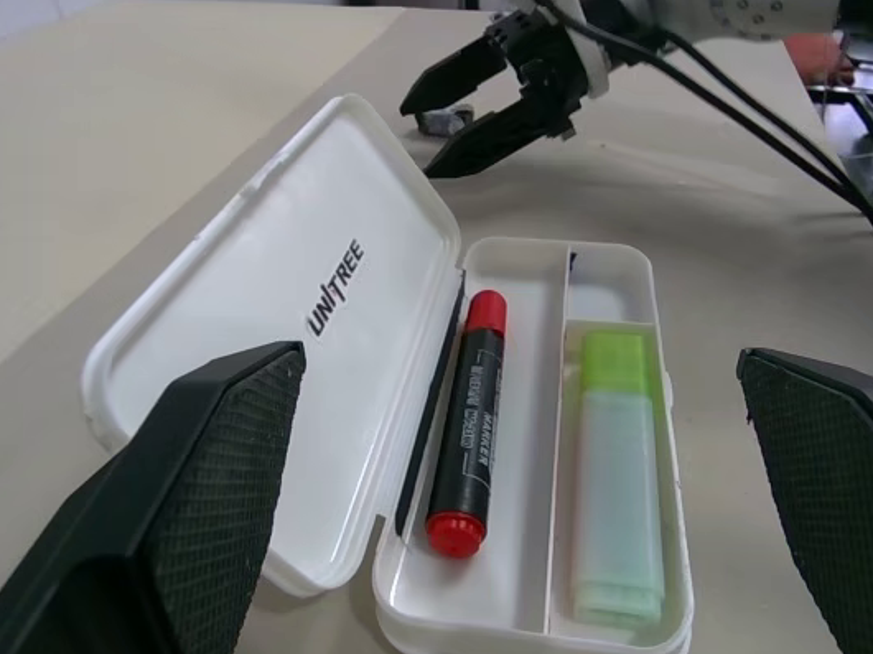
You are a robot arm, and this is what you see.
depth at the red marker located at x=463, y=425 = 0.21 m
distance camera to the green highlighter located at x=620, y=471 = 0.20 m
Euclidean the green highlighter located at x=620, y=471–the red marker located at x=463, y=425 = 0.05 m
